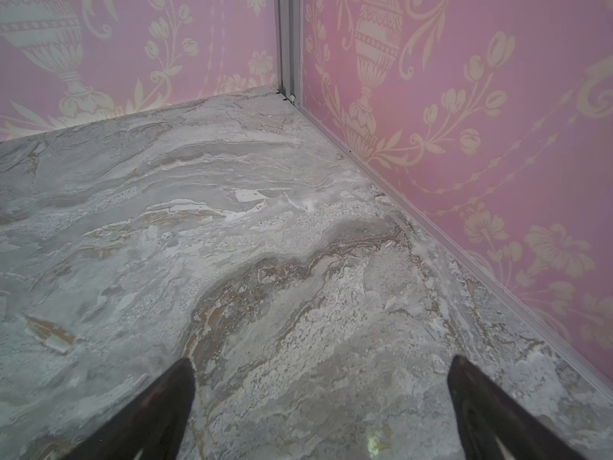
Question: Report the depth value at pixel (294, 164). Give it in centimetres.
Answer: The depth of pixel (294, 164) is 33.2 cm.

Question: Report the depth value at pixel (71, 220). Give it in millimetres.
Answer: Pixel (71, 220) appears at a camera distance of 268 mm.

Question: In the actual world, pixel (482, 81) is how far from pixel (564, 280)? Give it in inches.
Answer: The real-world distance between pixel (482, 81) and pixel (564, 280) is approximately 7.3 in.

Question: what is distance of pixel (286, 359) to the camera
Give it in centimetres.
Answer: From the lens, pixel (286, 359) is about 19.0 cm away.

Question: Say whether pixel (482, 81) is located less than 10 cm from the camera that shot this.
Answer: no

